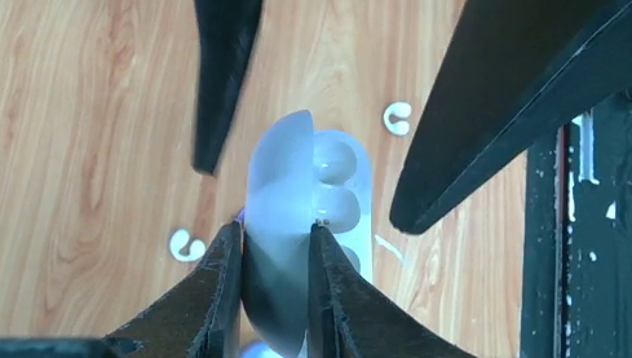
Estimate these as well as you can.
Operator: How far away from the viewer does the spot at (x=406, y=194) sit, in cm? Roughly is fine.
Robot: 14 centimeters
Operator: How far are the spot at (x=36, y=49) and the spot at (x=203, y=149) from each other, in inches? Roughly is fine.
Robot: 17 inches
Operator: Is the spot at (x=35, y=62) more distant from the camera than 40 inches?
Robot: no
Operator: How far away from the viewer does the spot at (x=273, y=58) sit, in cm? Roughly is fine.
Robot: 49 centimeters
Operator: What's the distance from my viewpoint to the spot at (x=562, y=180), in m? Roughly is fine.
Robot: 0.50 meters
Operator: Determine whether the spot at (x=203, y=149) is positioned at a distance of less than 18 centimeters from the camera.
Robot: yes
